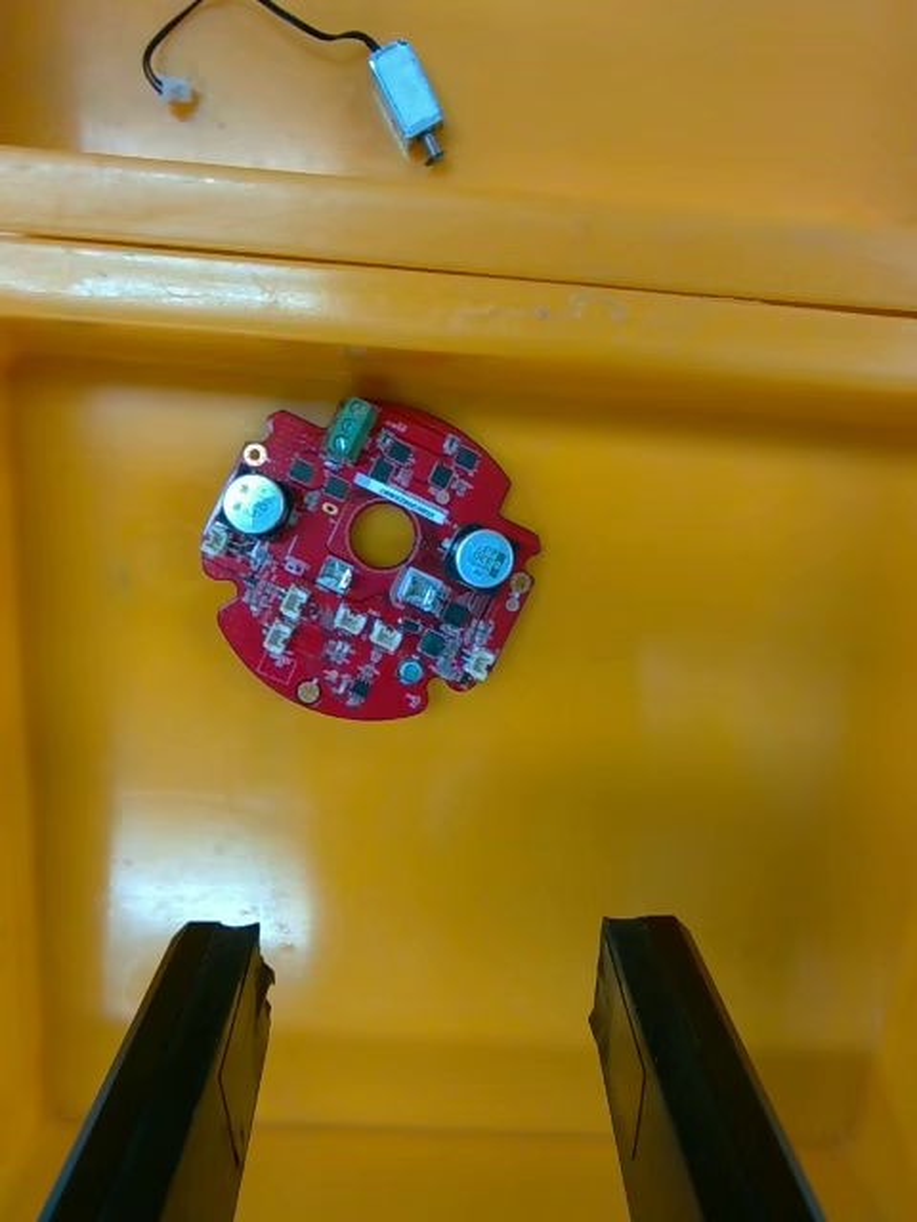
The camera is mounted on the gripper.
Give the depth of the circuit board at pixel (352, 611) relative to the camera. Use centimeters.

Approximately 21.4 cm.

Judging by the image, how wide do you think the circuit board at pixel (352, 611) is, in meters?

Around 0.090 m across.

